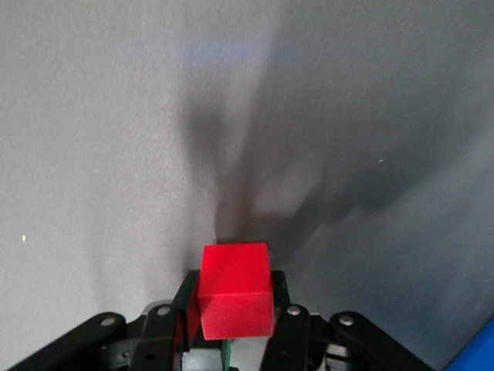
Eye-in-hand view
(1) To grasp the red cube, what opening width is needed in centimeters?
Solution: 3.3
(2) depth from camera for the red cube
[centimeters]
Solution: 13.4
